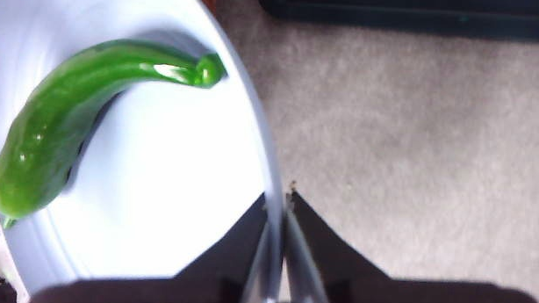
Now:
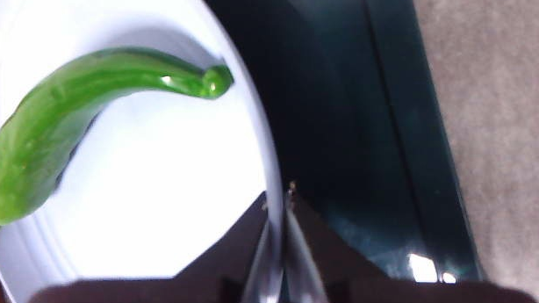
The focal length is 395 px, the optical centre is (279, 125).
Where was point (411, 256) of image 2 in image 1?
out of view
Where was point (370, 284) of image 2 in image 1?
on the gripper
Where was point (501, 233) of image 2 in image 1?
out of view
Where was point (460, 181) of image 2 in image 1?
out of view
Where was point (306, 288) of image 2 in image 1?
on the gripper
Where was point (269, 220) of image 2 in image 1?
on the gripper
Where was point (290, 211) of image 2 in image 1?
on the gripper
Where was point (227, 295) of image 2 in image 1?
on the gripper
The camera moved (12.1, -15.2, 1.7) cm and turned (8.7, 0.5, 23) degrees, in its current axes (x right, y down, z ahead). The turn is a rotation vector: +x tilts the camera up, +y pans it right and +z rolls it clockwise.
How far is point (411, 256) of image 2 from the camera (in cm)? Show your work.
In image 1: out of view, so can't triangulate
Depth by eye ≈ 12.7 cm
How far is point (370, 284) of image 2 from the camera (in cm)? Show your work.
In image 1: it moves with the camera, so can't triangulate
Depth by eye ≈ 5.8 cm
